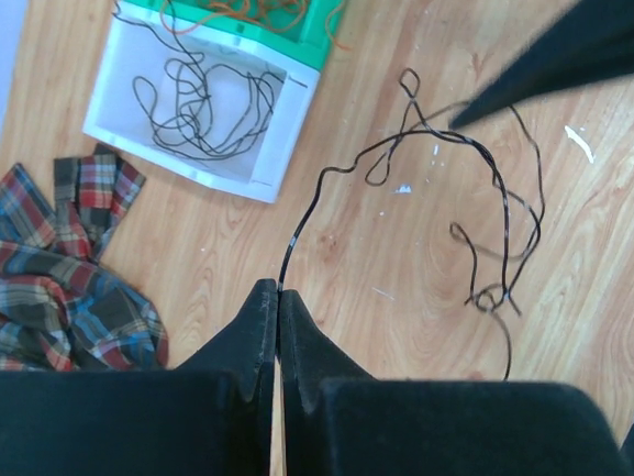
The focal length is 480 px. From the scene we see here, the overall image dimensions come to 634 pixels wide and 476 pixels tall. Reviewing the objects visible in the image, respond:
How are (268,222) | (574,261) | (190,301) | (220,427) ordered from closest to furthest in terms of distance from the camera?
1. (220,427)
2. (574,261)
3. (268,222)
4. (190,301)

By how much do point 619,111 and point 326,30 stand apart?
9.17 inches

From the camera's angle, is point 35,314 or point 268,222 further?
point 35,314

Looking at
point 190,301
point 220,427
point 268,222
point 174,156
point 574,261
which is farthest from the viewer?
point 190,301

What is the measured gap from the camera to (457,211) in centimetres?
40.9

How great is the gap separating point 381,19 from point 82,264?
0.39 metres

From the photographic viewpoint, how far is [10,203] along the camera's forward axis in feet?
1.75

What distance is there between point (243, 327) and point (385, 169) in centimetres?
33.8

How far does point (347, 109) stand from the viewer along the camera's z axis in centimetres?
42.8

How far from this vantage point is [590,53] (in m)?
0.15

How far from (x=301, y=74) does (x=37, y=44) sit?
34.5 centimetres

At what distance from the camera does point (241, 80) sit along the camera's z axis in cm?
45.2

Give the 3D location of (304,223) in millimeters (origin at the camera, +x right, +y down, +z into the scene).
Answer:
(-12, -13, 447)

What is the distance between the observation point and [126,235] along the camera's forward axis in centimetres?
50.3

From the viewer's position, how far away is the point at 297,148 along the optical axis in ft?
1.46

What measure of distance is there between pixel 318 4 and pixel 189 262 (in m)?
0.27

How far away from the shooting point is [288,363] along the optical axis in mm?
85

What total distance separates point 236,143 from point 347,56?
0.427ft

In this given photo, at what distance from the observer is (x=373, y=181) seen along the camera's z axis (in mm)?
427

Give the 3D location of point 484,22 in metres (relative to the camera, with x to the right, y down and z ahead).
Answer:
(0.135, -0.175, 0.393)

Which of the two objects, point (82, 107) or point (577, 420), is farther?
point (82, 107)

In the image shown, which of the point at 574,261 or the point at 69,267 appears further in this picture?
the point at 69,267

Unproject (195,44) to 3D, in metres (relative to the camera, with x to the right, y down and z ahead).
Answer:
(-0.108, -0.170, 0.408)
